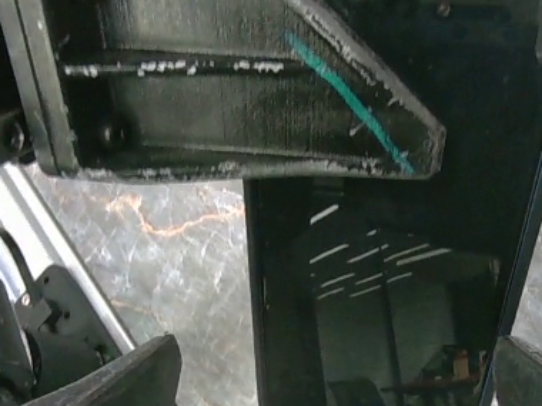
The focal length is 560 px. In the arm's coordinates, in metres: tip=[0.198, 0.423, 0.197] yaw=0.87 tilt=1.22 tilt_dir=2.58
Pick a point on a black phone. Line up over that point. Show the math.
Black phone: at (388, 284)
Going straight down, the gripper lands at: (359, 361)
Gap right in the picture ≈ 0.014 m
Gap up in the picture ≈ 0.017 m
Picture right, in the arm's axes = (cos(yaw), sin(yaw)) = (cos(0.87), sin(0.87)) = (0.645, 0.764)
Picture up, in the arm's axes = (-sin(yaw), cos(yaw)) = (-0.764, 0.645)
Move = gap right × picture right + gap up × picture up = 0.014 × (0.645, 0.764) + 0.017 × (-0.764, 0.645) = (-0.004, 0.022) m
Goal = tip + move = (0.198, 0.423) + (-0.004, 0.022) = (0.194, 0.445) m
Length of the move = √((-0.004)² + 0.022²) = 0.022 m
Lined up already (within 0.02 m)? 0.022 ≥ 0.02, so no
